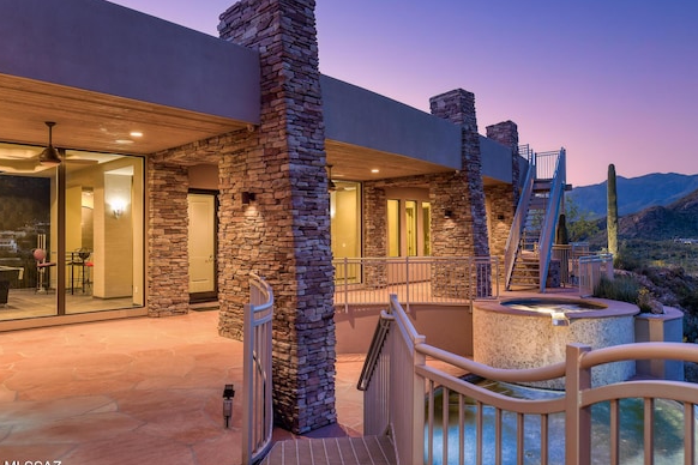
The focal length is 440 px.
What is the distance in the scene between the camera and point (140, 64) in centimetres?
559

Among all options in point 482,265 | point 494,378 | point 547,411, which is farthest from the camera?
point 482,265

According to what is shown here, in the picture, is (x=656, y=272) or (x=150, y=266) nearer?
(x=150, y=266)

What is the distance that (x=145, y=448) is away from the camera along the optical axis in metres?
3.73

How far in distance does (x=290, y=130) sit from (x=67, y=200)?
6.59m

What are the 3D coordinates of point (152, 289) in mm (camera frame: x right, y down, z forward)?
(-4452, 1291, 9820)

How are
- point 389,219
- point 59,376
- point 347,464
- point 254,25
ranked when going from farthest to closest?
1. point 389,219
2. point 254,25
3. point 59,376
4. point 347,464

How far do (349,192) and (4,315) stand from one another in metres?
10.0

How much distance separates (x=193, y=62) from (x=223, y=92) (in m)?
0.55

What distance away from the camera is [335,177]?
14321mm

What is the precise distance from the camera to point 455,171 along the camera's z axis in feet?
40.7

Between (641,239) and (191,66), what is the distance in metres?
46.6

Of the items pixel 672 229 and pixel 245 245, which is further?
pixel 672 229

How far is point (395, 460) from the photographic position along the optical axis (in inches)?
125

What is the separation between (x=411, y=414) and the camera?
2.26 meters

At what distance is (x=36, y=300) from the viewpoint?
385 inches

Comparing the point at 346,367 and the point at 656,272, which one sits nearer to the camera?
the point at 346,367

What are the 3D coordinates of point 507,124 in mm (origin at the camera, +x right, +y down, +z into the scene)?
(5946, -4069, 16544)

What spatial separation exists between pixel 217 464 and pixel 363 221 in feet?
39.3

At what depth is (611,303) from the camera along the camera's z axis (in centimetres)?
974

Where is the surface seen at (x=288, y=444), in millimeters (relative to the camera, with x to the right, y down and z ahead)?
(-519, 1810, 3722)

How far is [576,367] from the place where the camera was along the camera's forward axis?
4.54 ft

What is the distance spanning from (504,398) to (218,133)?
23.0 ft
